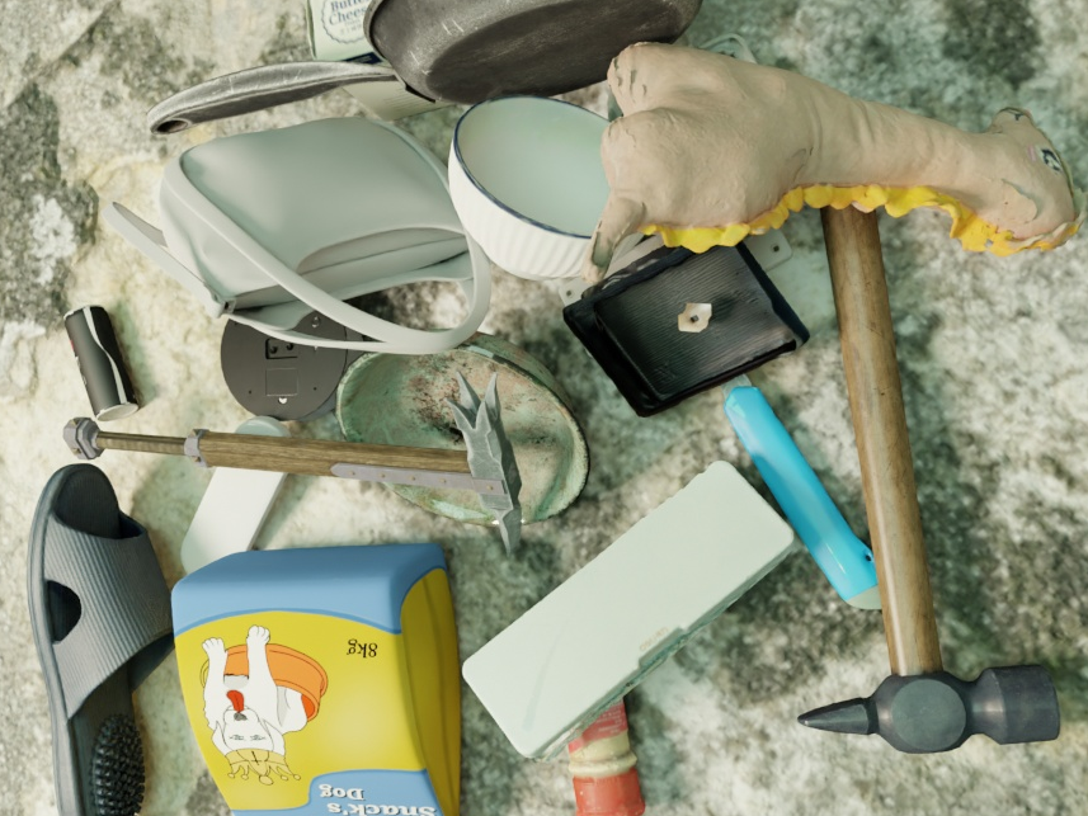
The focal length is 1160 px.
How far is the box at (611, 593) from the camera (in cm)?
66.5
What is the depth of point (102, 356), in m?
0.825
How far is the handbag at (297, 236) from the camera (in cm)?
67.6
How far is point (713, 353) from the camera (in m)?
0.656
